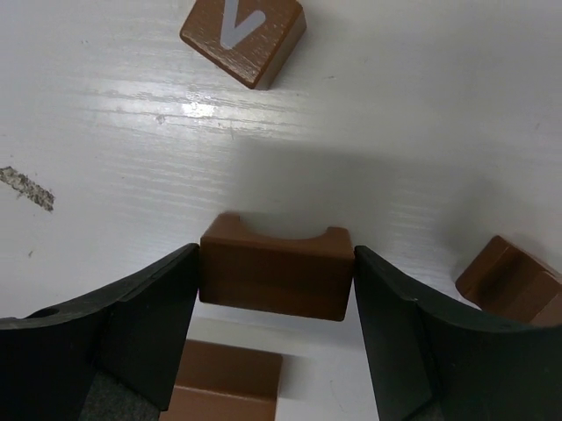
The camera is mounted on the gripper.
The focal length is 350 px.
1. tool tip to the reddish-brown wood block at pixel column 275, row 279, distance please
Answer in metres. Return JSON.
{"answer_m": 0.018}
